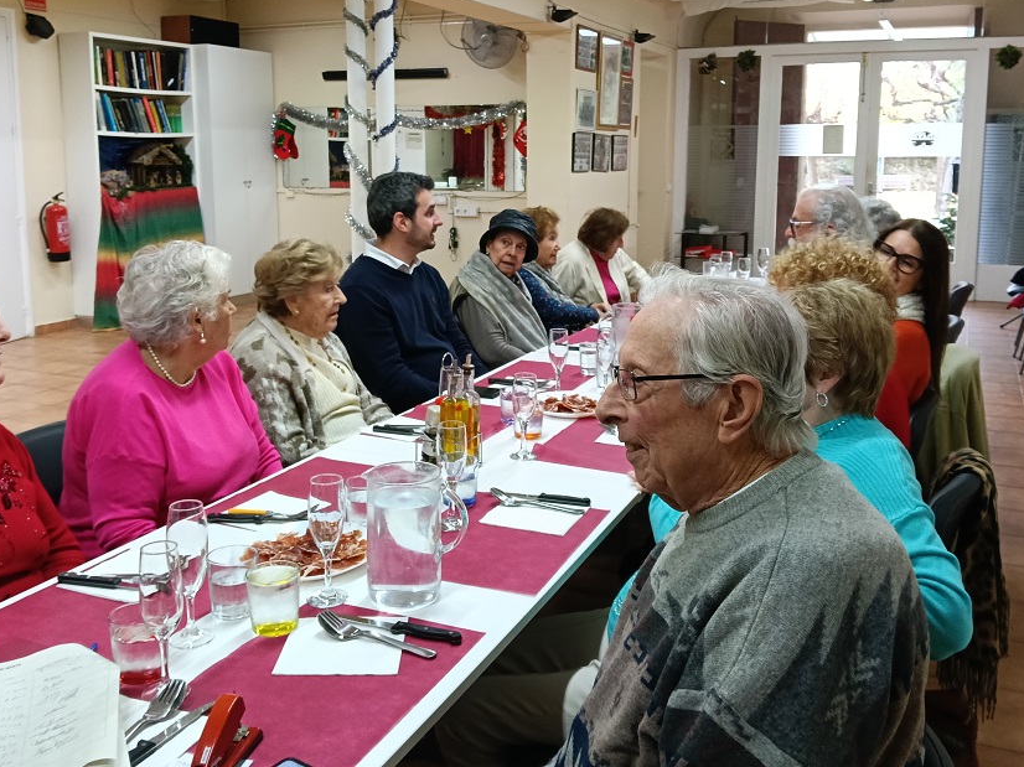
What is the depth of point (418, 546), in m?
1.43
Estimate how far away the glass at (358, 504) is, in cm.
186.5
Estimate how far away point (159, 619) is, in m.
1.27
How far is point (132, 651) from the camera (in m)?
1.21
